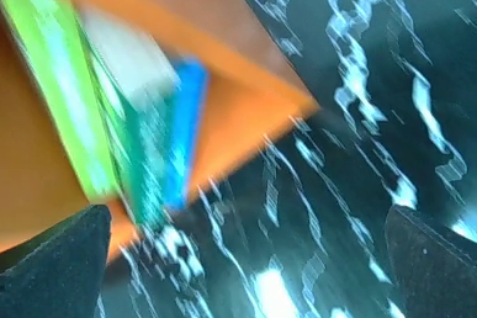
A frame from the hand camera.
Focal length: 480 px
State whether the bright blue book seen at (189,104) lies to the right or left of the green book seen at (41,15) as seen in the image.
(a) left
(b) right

b

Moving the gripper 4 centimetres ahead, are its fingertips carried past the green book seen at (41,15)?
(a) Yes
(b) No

b

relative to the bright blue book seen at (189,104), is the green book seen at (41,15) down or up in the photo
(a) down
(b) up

b

